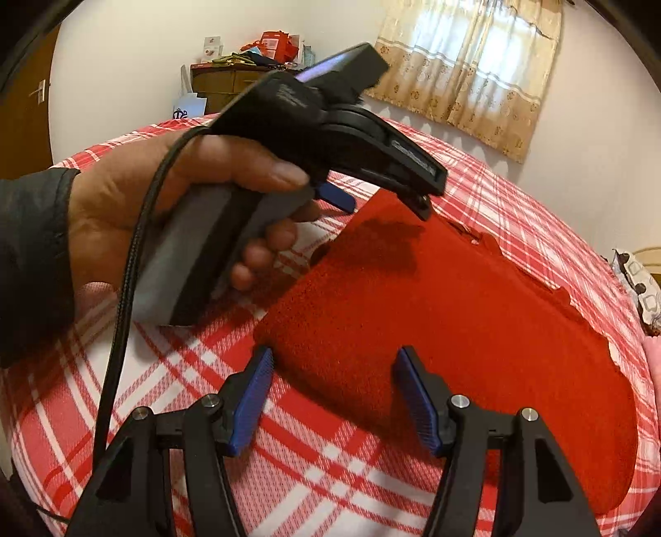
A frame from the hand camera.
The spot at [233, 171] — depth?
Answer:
It's about 3.7 inches away.
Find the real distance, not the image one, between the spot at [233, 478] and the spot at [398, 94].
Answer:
91.7 inches or so.
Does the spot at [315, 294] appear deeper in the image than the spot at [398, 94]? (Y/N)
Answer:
N
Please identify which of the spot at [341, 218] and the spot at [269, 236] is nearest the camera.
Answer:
The spot at [269, 236] is nearer the lens.
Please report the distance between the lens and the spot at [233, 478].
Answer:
About 3.1 inches from the camera.
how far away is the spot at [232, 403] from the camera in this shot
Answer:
Roughly 2.9 inches.
